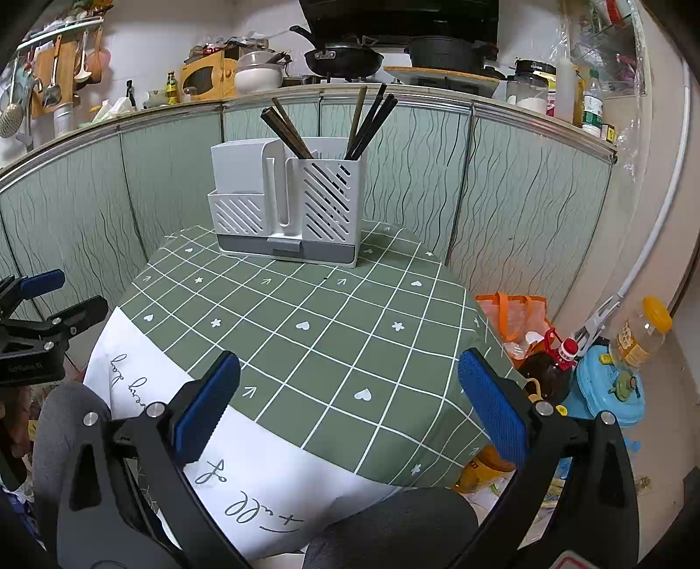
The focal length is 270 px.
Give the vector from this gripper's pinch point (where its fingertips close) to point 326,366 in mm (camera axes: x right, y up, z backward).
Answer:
(-23, -50, -130)

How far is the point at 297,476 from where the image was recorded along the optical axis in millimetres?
165

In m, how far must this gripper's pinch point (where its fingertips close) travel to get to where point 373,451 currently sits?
0.121

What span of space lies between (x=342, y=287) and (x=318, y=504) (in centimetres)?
26.9

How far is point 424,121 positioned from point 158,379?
2.550 feet

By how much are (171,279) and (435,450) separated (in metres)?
0.431

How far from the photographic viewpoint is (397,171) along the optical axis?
722 mm

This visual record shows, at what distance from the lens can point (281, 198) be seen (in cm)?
36.0

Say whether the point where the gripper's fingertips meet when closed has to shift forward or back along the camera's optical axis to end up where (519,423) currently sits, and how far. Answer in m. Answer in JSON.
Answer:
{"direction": "back", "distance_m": 0.069}

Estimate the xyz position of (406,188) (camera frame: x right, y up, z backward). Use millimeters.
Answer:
(171, 264, -739)

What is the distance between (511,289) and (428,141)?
509mm

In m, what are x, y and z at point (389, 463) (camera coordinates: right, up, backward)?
(0.035, -0.155, -0.187)

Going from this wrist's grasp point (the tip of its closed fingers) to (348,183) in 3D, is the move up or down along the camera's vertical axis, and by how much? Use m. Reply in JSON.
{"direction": "up", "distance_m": 0.160}

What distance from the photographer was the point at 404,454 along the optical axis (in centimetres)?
19.5

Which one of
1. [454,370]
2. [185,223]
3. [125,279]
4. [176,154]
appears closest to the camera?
[454,370]

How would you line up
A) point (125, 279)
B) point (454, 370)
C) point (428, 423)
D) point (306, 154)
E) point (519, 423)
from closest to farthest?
1. point (519, 423)
2. point (428, 423)
3. point (454, 370)
4. point (306, 154)
5. point (125, 279)

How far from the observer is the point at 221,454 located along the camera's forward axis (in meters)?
0.169

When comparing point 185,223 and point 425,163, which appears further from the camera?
point 185,223

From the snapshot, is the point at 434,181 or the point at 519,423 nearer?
the point at 519,423

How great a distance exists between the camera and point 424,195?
0.727 m

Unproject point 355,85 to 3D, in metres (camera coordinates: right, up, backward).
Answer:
(0.023, 0.561, -0.631)

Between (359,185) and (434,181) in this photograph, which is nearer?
(359,185)

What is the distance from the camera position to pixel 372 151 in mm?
721

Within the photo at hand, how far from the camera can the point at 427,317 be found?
321 mm

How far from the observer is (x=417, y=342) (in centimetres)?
28.7

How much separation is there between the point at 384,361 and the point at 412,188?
1.957ft

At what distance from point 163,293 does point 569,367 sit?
0.788m
